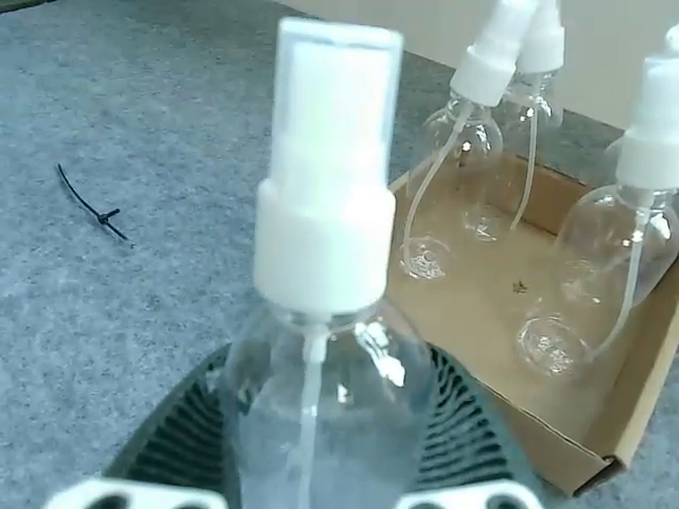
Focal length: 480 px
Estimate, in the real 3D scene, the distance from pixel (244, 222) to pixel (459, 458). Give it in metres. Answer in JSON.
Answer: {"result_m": 0.242}
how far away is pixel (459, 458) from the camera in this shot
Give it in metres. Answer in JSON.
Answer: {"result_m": 0.085}
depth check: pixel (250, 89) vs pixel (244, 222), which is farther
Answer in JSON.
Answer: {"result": "pixel (250, 89)"}
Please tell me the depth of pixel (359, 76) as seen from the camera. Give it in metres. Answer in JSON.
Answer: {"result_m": 0.073}
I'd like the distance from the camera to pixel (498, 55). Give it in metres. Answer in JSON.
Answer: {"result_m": 0.191}
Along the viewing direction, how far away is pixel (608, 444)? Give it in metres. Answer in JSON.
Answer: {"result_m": 0.179}
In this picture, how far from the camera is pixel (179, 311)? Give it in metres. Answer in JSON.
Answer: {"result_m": 0.252}
